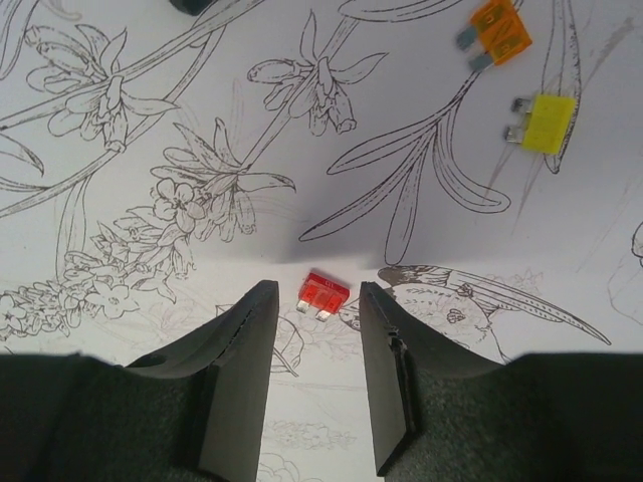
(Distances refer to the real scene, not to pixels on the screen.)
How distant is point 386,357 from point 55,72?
0.146 meters

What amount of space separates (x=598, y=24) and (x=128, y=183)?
6.79 inches

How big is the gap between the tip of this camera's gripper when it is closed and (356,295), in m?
0.027

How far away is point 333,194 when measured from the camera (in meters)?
0.151

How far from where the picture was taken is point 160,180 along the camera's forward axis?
0.151 meters

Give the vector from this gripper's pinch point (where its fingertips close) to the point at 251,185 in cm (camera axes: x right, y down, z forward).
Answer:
(-2.2, -4.0, 0.1)

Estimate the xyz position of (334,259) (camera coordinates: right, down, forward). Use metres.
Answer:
(0.004, 0.007, 0.162)

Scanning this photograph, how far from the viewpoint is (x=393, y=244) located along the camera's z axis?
0.158 m

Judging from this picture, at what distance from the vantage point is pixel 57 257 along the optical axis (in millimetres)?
165

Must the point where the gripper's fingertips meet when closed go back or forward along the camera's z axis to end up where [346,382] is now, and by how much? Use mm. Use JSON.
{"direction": "forward", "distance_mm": 38}

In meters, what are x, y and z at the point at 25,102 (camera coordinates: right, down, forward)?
(-0.108, -0.051, 0.141)

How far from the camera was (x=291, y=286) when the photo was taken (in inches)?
6.58

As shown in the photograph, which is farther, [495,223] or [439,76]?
[495,223]

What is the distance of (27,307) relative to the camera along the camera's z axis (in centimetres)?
17.6

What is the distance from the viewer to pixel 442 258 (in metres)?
0.160

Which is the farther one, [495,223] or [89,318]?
[89,318]

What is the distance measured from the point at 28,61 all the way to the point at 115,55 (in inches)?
1.22

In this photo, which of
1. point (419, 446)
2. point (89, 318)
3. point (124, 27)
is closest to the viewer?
point (419, 446)

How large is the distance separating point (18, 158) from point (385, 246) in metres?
0.145

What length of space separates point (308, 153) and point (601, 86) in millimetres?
103

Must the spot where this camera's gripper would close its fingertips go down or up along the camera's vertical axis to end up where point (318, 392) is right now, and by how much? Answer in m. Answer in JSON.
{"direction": "down", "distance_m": 0.054}

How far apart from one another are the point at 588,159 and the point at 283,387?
0.525 feet

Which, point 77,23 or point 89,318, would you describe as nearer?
point 77,23

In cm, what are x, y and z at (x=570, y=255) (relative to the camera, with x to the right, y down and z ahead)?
(9.9, 0.5, 15.8)

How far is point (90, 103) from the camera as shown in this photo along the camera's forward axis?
14.0 cm

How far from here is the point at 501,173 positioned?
0.145 meters

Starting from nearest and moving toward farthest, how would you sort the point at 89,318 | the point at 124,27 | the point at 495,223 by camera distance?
the point at 124,27, the point at 495,223, the point at 89,318
